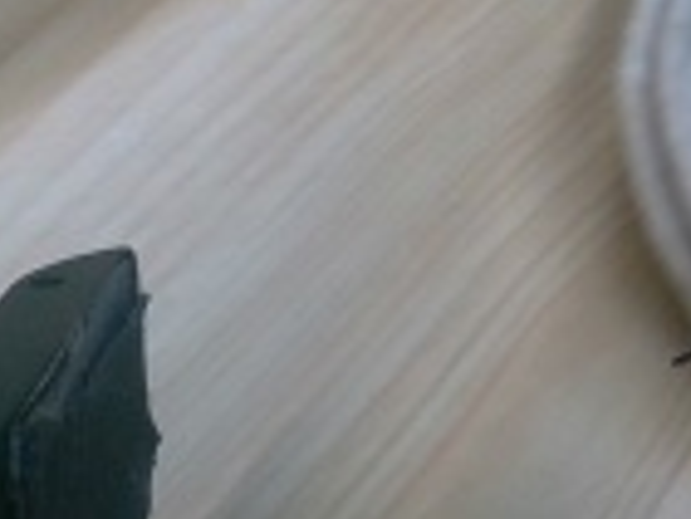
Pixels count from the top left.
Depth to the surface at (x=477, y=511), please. 5 inches
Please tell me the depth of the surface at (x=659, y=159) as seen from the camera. 6 inches
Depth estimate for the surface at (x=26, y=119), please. 6 inches
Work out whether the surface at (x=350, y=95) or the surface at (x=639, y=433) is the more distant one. the surface at (x=350, y=95)
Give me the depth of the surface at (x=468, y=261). 6 inches
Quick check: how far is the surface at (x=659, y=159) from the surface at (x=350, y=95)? 2 inches
